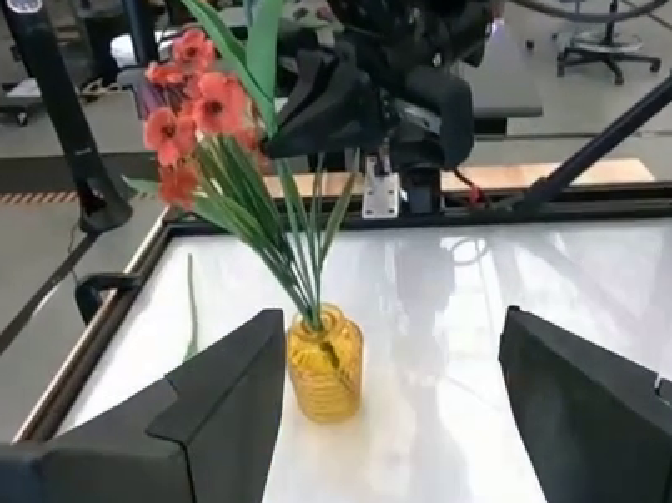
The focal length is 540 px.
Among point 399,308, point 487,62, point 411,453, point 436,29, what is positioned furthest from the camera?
point 487,62

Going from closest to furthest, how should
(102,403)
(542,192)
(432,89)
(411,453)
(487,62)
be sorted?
1. (432,89)
2. (411,453)
3. (102,403)
4. (542,192)
5. (487,62)

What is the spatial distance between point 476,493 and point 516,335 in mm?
385

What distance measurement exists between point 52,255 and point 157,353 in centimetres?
214.8

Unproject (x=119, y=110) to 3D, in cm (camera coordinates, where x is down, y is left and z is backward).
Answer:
(-103.6, 159.0, -396.6)

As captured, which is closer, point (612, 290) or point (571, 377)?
point (571, 377)

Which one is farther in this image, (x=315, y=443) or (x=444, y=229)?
(x=444, y=229)

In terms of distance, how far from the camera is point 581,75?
12.115 feet

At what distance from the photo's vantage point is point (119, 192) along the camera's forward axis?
9.052ft

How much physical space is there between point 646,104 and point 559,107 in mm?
2943

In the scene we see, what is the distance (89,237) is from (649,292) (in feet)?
8.096

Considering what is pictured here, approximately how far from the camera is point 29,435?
1.701 ft

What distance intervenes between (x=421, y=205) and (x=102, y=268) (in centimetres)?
194.0

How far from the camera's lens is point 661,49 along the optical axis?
12.388 ft

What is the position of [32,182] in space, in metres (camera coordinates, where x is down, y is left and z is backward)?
(-0.397, 1.736, -3.103)

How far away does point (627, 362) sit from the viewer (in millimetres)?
80

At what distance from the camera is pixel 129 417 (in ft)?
0.212

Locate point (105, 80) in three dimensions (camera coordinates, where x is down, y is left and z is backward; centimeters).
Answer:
(-141.5, 190.1, -445.8)

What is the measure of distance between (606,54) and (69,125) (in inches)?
136.46

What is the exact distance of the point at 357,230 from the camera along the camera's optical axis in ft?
2.497

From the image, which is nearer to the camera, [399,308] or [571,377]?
[571,377]

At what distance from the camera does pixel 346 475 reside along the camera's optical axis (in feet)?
1.498

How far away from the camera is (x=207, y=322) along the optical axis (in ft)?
2.080
